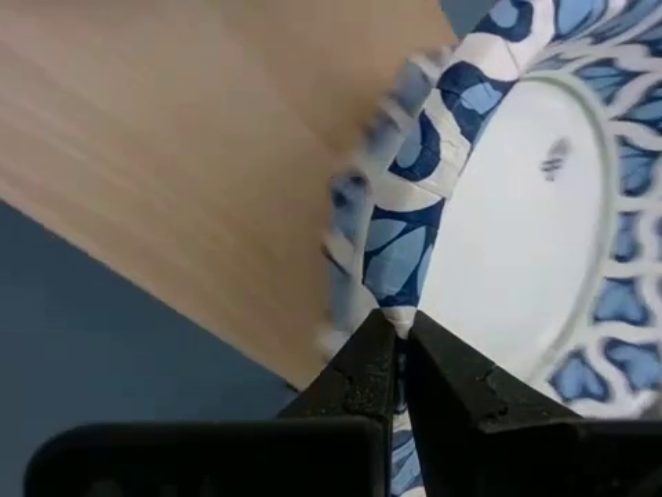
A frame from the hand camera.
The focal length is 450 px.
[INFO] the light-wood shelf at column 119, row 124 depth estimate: 15.4 cm.
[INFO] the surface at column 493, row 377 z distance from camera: 6.8 cm.
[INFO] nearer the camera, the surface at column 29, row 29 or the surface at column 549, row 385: The surface at column 29, row 29.
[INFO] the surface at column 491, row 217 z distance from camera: 15.1 cm.
